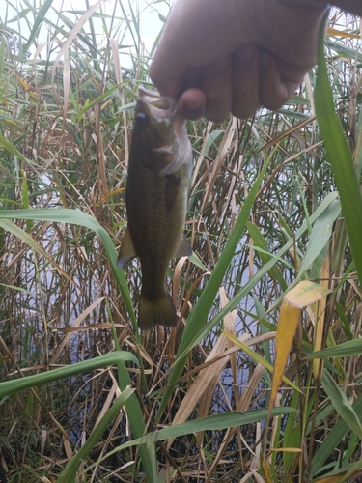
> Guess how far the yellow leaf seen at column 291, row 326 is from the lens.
0.633m
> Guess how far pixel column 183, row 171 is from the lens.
0.734m
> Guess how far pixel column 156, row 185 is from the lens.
0.730m
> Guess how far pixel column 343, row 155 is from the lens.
0.602m
